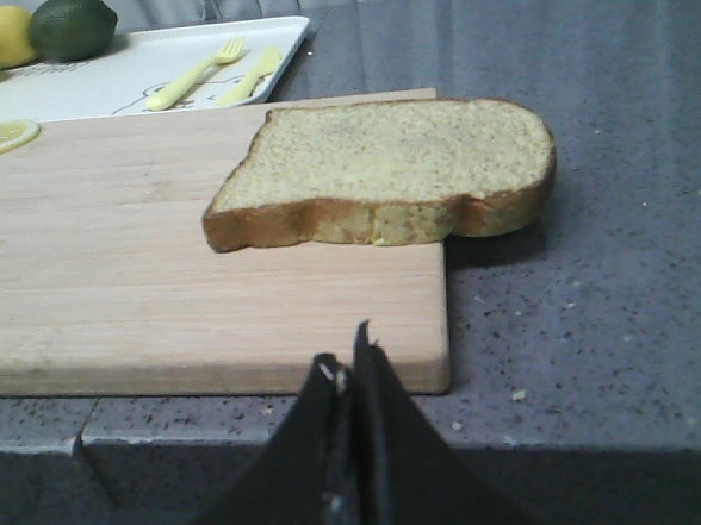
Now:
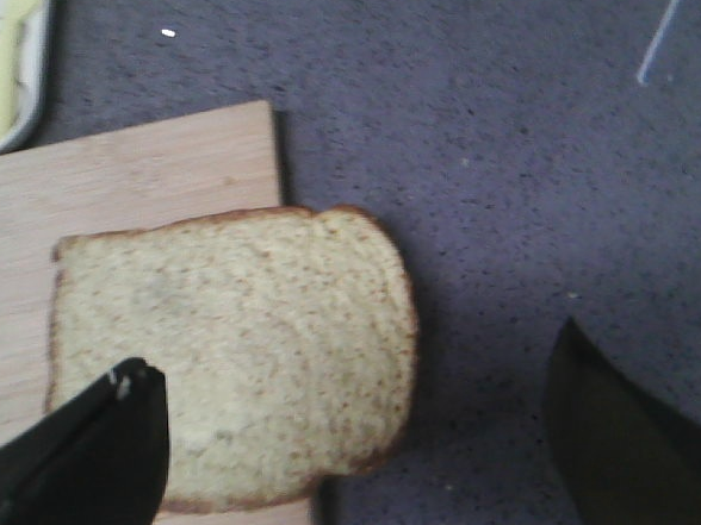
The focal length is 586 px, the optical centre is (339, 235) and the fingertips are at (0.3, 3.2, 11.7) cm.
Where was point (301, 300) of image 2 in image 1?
[453, 130]
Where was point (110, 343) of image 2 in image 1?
[297, 143]
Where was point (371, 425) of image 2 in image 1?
[507, 179]
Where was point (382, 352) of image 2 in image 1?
[520, 152]
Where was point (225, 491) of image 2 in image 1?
[374, 196]
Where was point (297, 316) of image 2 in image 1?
[449, 136]
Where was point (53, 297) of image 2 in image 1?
[260, 129]
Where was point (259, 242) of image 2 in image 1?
[423, 110]
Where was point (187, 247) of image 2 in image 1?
[367, 111]
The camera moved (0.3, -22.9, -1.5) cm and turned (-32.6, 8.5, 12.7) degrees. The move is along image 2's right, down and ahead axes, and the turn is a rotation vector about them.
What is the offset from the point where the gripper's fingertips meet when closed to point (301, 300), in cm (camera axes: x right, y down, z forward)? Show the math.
In image 1: (453, 130)
Lens distortion: small
With the camera's turn undone = (453, 130) rotated by (32.6, -8.5, -12.7) degrees = (306, -321)
Shift in y = -321 - 300 = -621 px
Pixels from centre = -321 - 235 = -556 px
Depth = (focal length * move down - pixels from centre * move ahead) / shift = (586 * (-22.9) - (-556) * (-1.5)) / (-621) = (-13419.4 - 834) / (-621) = -14253.4 / (-621) = 23.0 cm
Right of the camera = (x - centre x) * depth / focal length = (301 - 339) * 23.0 / 586 = -1.5 cm
Down from the camera = (y - centre y) * depth / focal length = (300 - 235) * 23.0 / 586 = 2.6 cm
Offset = (right, down, depth) - fingertips = (-1.5, 2.6, 23.0) - (0.3, 3.2, 11.7) = (-1.8, -0.6, 11.3) cm
Between the fingers? no
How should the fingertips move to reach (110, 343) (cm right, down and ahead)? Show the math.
In image 1: (297, 143)
Lens distortion: small
With the camera's turn undone = (297, 143) rotated by (32.6, -8.5, -12.7) degrees = (106, -261)
Shift in y = -261 - 343 = -604 px
Pixels from centre = -261 - 235 = -496 px
Depth = (focal length * move down - pixels from centre * move ahead) / shift = (586 * (-22.9) - (-496) * (-1.5)) / (-604) = (-13419.4 - 744) / (-604) = -14163.4 / (-604) = 23.4 cm
Right of the camera = (x - centre x) * depth / focal length = (110 - 339) * 23.4 / 586 = -9.1 cm
Down from the camera = (y - centre y) * depth / focal length = (343 - 235) * 23.4 / 586 = 4.3 cm
Offset = (right, down, depth) - fingertips = (-9.1, 4.3, 23.4) - (0.3, 3.2, 11.7) = (-9.4, 1.1, 11.7) cm
Between the fingers? no
